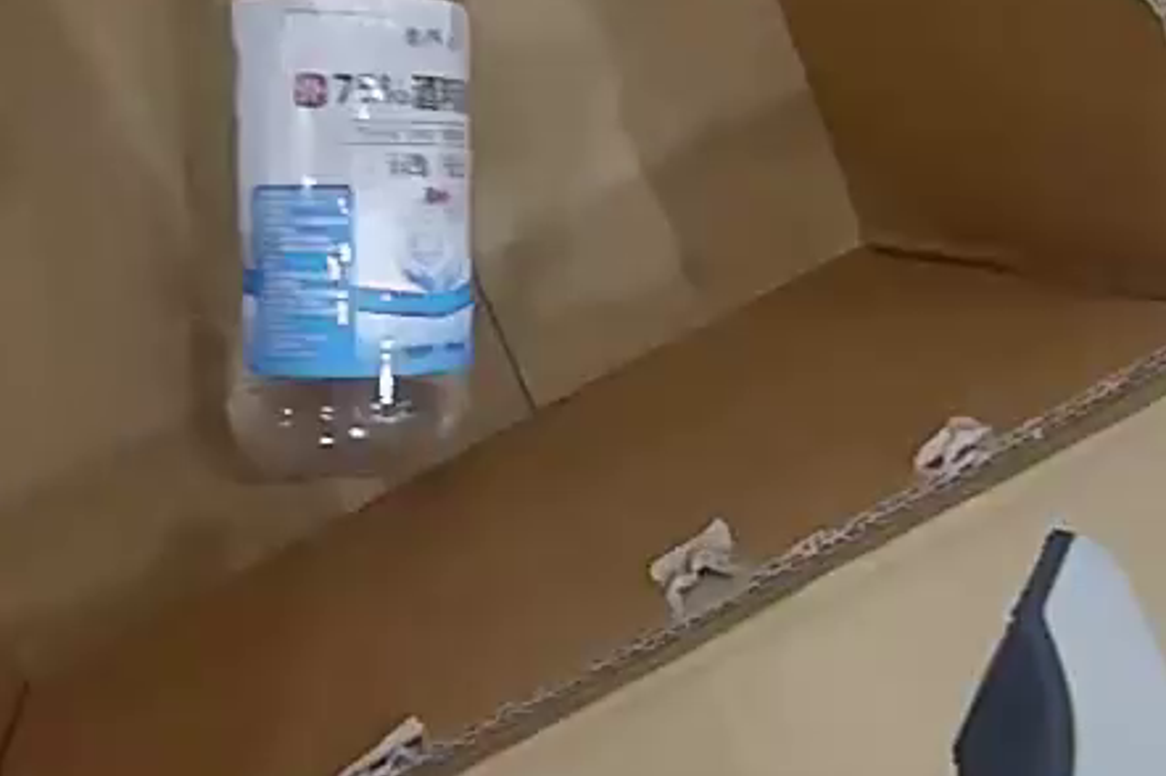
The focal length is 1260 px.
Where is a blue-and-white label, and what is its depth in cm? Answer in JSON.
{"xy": [354, 88], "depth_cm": 29.4}
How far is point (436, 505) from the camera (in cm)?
35.0
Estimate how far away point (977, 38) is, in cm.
28.2
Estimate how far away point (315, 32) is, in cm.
29.1
